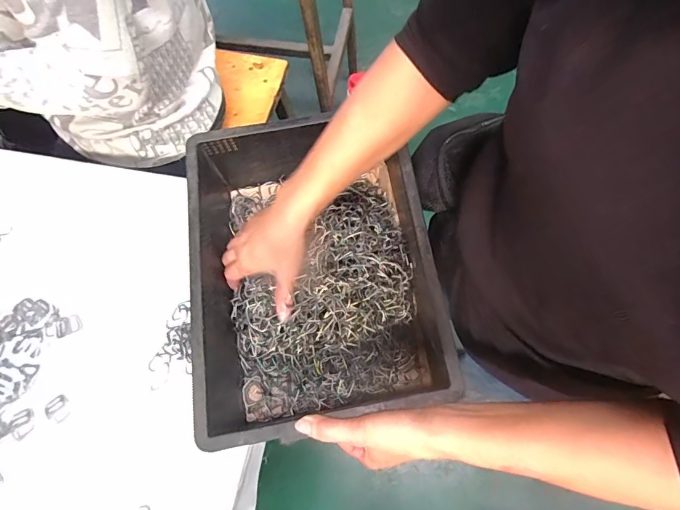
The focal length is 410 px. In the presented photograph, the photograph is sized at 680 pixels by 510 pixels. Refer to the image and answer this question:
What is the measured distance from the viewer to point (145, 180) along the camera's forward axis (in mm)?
616

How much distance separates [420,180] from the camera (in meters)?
0.474

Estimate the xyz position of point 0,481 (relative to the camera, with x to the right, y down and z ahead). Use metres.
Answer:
(-0.382, 0.256, 0.496)

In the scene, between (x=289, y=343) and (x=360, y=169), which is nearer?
(x=360, y=169)

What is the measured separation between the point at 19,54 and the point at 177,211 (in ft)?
0.788

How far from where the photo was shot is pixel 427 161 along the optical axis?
0.467m

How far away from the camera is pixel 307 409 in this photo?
46.7 cm

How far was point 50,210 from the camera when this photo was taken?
608 mm

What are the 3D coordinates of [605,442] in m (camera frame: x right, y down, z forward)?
(0.194, 0.137, 0.289)

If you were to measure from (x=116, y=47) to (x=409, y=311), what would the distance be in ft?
1.416

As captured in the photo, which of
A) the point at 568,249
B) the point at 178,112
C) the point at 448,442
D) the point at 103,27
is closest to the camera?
the point at 568,249

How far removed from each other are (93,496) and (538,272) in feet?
1.718

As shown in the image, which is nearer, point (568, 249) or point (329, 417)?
point (568, 249)

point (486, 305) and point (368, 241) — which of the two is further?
point (368, 241)

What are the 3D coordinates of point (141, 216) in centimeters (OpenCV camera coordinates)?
(-27.3, -5.4, 59.5)

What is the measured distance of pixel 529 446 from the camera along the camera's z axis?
0.312m

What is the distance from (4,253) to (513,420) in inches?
26.07

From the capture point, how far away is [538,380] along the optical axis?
39.2cm

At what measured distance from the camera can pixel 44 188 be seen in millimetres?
619

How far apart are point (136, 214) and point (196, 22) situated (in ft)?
0.956

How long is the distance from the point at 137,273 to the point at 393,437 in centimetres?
40.4

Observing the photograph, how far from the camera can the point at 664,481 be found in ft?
0.881

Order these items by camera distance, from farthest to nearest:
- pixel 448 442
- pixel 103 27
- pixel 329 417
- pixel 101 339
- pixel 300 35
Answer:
pixel 300 35, pixel 101 339, pixel 103 27, pixel 329 417, pixel 448 442
